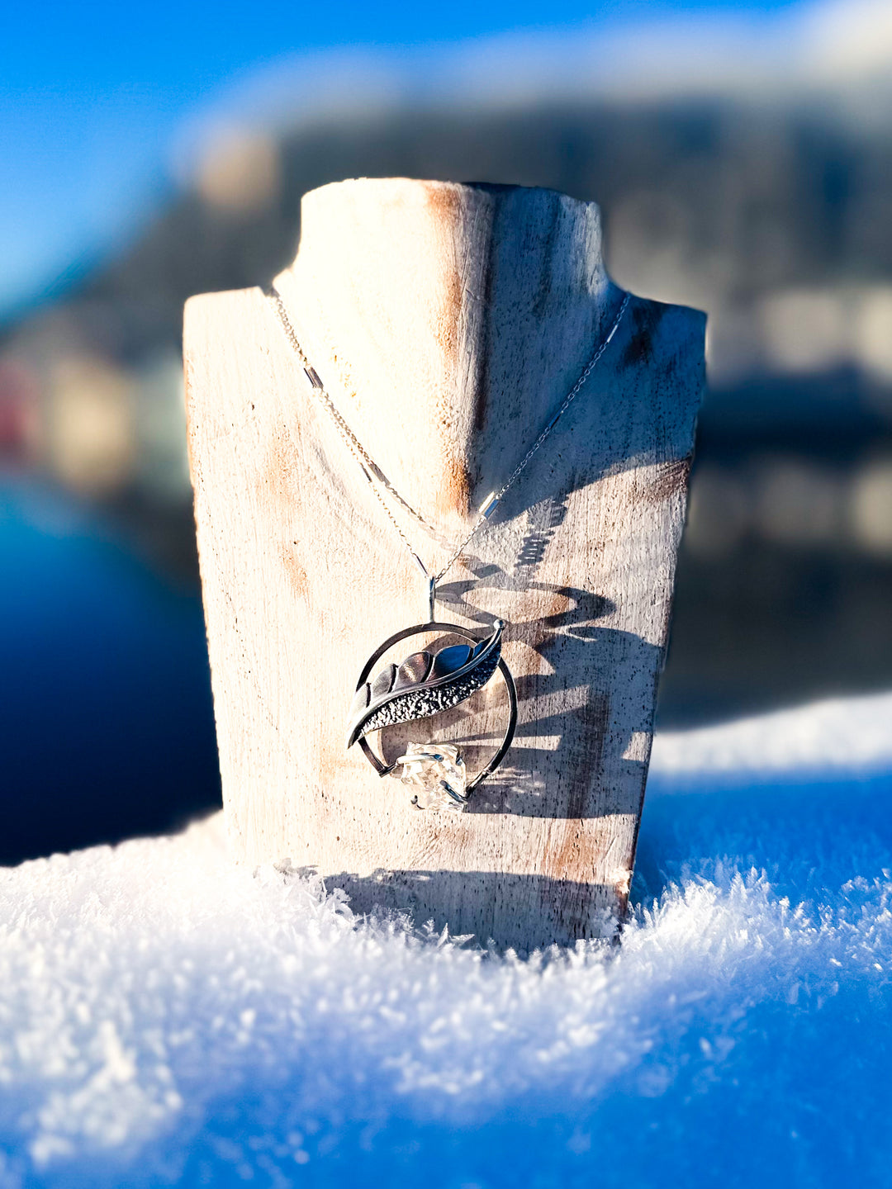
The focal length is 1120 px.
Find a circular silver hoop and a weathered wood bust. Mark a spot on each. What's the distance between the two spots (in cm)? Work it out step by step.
Circular silver hoop: pixel (471, 641), depth: about 28.8 cm
Weathered wood bust: pixel (543, 565), depth: about 29.9 cm
Offset across the image: about 2.8 cm
Depth offset = 29.9 - 28.8 = 1.1 cm
Total distance = sqrt(offset across the image^2 + depth offset^2) = sqrt(2.8^2 + 1.1^2) = 3.0 cm
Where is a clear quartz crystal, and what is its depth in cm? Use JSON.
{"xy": [434, 775], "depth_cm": 29.4}
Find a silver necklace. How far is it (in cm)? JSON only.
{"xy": [433, 662], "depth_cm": 28.0}
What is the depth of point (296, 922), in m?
0.287
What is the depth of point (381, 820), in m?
0.306
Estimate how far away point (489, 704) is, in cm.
30.0
